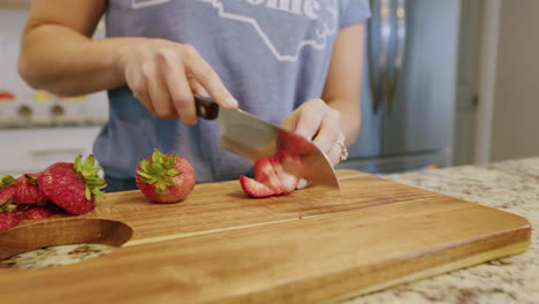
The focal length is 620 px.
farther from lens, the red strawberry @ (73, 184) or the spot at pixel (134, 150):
The spot at pixel (134, 150).
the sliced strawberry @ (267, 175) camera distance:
584 millimeters.
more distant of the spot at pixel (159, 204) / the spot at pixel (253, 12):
The spot at pixel (253, 12).
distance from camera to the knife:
590 millimeters.
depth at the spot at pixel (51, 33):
646 millimeters.
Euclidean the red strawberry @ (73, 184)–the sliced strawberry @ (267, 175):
174 millimeters.
